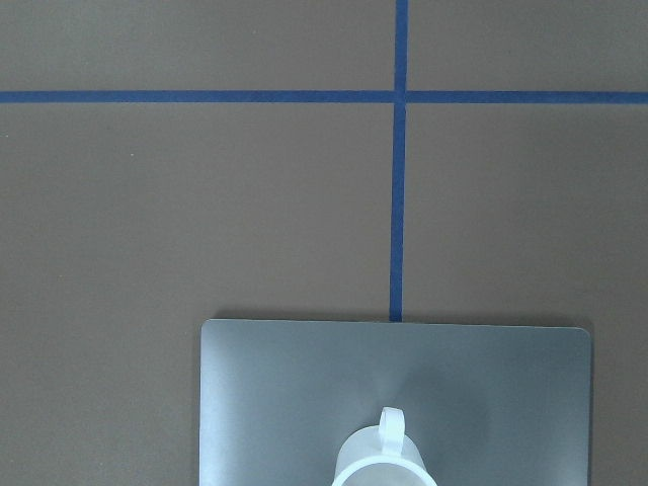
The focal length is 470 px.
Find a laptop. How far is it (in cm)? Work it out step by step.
Position in the image: (294, 404)
Endpoints: (199, 402), (590, 402)
Apparent span = 590 - 199 = 391 px
Real span ≈ 30.5 cm
Depth = focal length · real span / apparent span = 470 · 30.5 / 391 = 36.7 cm
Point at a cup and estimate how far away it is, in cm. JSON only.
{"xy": [385, 461], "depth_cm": 30.5}
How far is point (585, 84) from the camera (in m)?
0.369
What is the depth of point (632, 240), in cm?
36.7
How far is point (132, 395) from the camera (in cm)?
39.2
